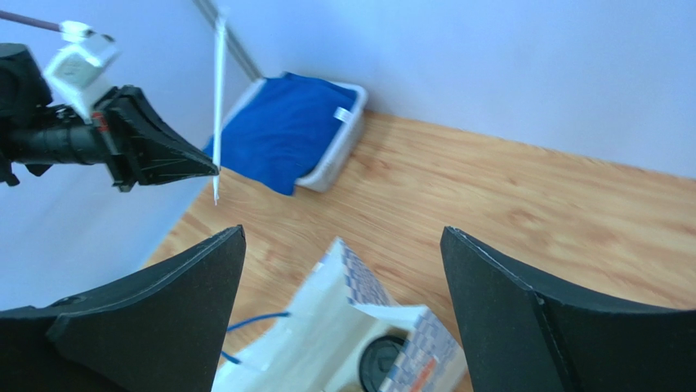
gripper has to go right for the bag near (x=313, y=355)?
no
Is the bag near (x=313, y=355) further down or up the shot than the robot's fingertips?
down
